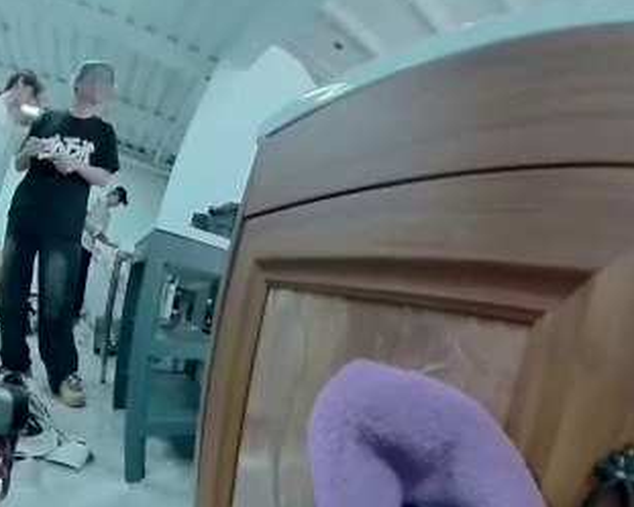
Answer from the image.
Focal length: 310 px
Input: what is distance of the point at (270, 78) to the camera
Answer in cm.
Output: around 387.6 centimeters
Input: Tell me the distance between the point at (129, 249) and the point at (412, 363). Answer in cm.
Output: around 210.1 centimeters
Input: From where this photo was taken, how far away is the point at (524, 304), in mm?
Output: around 82 millimeters
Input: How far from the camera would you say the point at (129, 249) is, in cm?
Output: around 185.0 centimeters
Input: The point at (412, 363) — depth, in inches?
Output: around 4.3 inches
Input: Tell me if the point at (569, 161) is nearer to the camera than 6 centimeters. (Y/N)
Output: N
